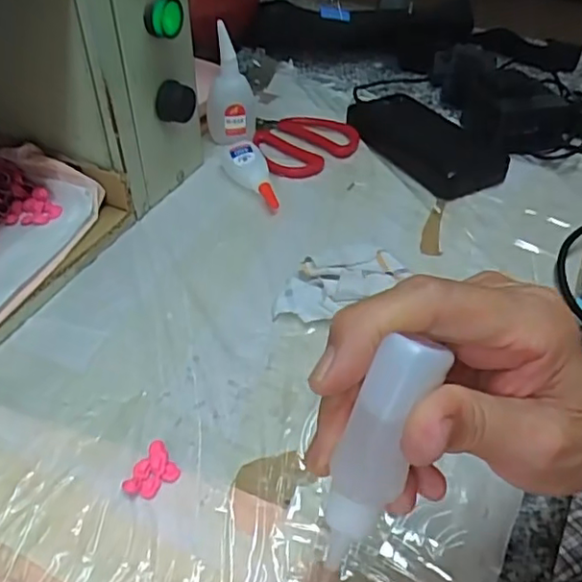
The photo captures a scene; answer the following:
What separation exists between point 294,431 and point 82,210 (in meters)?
0.242

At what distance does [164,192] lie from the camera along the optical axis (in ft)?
1.744

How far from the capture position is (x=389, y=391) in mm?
170

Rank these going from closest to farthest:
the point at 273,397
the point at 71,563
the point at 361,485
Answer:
the point at 361,485, the point at 71,563, the point at 273,397

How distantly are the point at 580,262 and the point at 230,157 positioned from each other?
12.02 inches

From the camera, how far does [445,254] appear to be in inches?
18.42

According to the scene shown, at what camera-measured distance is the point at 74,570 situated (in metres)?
0.294

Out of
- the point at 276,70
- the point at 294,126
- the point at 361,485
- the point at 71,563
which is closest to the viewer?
the point at 361,485

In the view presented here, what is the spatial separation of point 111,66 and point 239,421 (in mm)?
255

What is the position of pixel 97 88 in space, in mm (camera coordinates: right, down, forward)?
(-133, -139, 420)

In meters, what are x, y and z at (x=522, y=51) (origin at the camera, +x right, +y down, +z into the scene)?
(0.288, -0.298, 0.758)

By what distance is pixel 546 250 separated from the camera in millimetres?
476

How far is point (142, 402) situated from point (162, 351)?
4.4 centimetres

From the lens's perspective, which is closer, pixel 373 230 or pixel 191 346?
pixel 191 346

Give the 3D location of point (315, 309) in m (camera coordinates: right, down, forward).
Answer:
(0.016, 0.013, 0.409)

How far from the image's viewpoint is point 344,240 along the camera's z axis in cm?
46.6

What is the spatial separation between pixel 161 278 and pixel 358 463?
0.304 meters

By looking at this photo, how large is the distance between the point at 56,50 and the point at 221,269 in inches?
7.54

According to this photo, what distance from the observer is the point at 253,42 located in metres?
0.782

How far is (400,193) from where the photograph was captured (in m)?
0.527

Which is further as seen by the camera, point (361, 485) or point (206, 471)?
point (206, 471)

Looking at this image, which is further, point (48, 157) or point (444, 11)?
point (444, 11)

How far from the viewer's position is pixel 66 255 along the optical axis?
1.451 feet
